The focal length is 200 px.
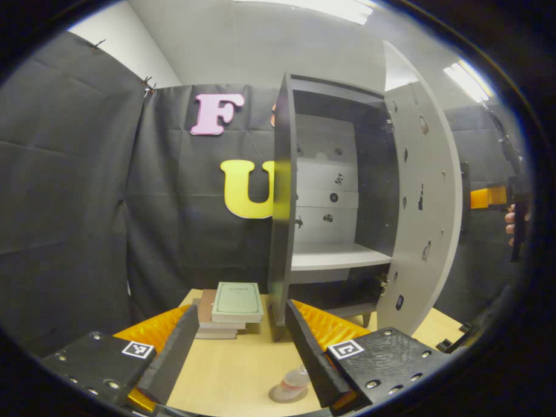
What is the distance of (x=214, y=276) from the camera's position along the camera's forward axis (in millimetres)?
901

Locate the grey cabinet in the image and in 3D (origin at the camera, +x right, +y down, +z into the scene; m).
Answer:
[334, 255], at (0.196, 0.176, 0.616)

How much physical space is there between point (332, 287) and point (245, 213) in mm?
558

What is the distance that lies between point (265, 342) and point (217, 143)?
40.98 inches

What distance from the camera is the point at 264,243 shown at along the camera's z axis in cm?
93.6

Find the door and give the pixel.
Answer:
[421,219]

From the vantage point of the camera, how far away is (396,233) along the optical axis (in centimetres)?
54.7

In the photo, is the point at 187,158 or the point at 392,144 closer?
the point at 392,144

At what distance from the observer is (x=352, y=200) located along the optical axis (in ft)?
2.714

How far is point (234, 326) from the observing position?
539 mm

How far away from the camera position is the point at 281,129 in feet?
1.992

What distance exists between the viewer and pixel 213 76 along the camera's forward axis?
6.828 ft

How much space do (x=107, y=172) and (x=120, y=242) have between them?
398 millimetres

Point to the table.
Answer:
(231, 376)

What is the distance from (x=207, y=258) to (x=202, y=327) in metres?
0.433

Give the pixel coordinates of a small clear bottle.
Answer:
(295, 379)

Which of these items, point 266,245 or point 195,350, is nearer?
point 195,350

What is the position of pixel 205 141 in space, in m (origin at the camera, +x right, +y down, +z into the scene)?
(-0.367, -0.406, 0.899)

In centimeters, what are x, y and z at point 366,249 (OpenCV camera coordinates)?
(35.9, 17.9, 69.7)

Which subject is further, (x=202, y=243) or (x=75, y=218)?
(x=202, y=243)

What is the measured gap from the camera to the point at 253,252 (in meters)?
0.928
